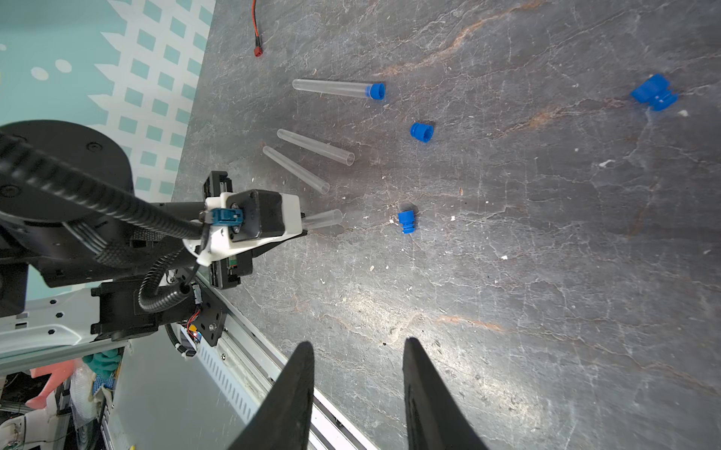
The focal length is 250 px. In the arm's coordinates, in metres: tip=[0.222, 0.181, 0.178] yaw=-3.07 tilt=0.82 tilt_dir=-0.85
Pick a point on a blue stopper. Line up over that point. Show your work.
Blue stopper: at (652, 97)
Where the gripper would land: (455, 303)
Offset right in the picture ≈ 0.137 m
Offset up in the picture ≈ 0.139 m
Picture right, in the arm's axes = (cos(yaw), sin(yaw)) = (cos(-3.07), sin(-3.07)) = (-0.997, -0.072)
Picture up, in the arm's axes = (-sin(yaw), cos(yaw)) = (0.072, -0.997)
Move = offset right × picture right + offset up × picture up = 0.137 × (-0.997, -0.072) + 0.139 × (0.072, -0.997) = (-0.127, -0.148) m
Target = tip + move = (0.222, 0.181) + (-0.127, -0.148) = (0.095, 0.033) m
Distance to move = √((-0.127)² + (-0.148)²) = 0.195 m
Lined up before the move (within 0.02 m)? 0.195 ≥ 0.02, so no
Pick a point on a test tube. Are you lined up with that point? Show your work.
Test tube: at (354, 89)
Where the gripper would land: (455, 303)
Offset right in the picture ≈ -0.107 m
Offset up in the picture ≈ 0.237 m
Picture right, in the arm's axes = (cos(yaw), sin(yaw)) = (cos(-3.07), sin(-3.07)) = (-0.997, -0.072)
Picture up, in the arm's axes = (-sin(yaw), cos(yaw)) = (0.072, -0.997)
Move = offset right × picture right + offset up × picture up = -0.107 × (-0.997, -0.072) + 0.237 × (0.072, -0.997) = (0.124, -0.229) m
Target = tip + move = (0.222, 0.181) + (0.124, -0.229) = (0.346, -0.048) m
Distance to move = √(0.124² + (-0.229)²) = 0.260 m
Lined up (within 0.02 m)? 0.260 ≥ 0.02, so no
